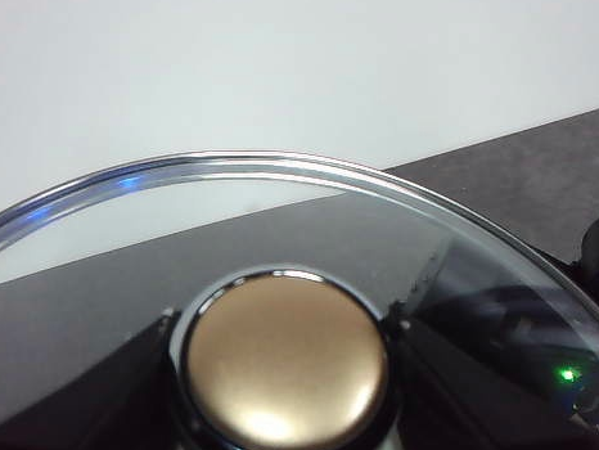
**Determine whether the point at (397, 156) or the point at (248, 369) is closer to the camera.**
It's the point at (248, 369).

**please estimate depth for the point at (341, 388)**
Close to 0.101 m.

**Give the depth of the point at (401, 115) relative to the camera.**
I'd estimate 0.929 m.

